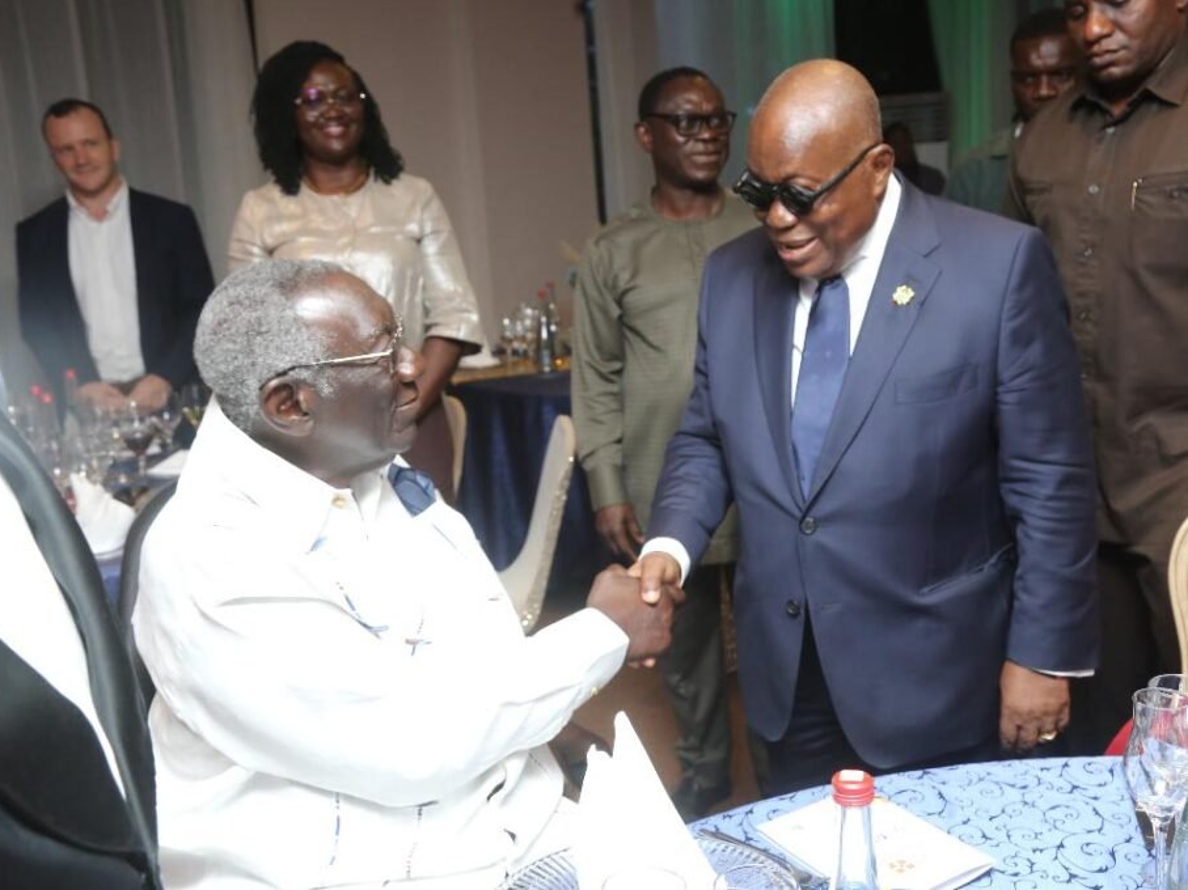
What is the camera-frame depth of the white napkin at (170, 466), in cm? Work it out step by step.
Edge pixels: (149, 476), (188, 451)
Physical span across the view ~ 12.9 cm
Span in pixels = sqrt((188 - 149)**2 + (476 - 451)**2) = 46 px
Focal length ~ 1300 px
Depth = focal length * physical span / span in pixels = 1300 * 12.9 / 46 = 364.6 cm
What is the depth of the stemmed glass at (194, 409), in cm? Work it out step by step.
Edge pixels: (200, 382), (187, 425)
Physical span across the view ~ 13.6 cm
Span in pixels = sqrt((200 - 187)**2 + (425 - 382)**2) = 45 px
Depth = focal length * physical span / span in pixels = 1300 * 13.6 / 45 = 392.9 cm
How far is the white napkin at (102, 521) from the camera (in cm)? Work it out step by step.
Edge pixels: (75, 473), (116, 555)
Physical span across the view ~ 20.5 cm
Span in pixels = sqrt((116 - 75)**2 + (555 - 473)**2) = 92 px
Depth = focal length * physical span / span in pixels = 1300 * 20.5 / 92 = 289.7 cm
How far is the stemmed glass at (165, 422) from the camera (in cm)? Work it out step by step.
Edge pixels: (166, 400), (179, 448)
Physical span across the view ~ 15.1 cm
Span in pixels = sqrt((179 - 166)**2 + (448 - 400)**2) = 50 px
Depth = focal length * physical span / span in pixels = 1300 * 15.1 / 50 = 392.6 cm
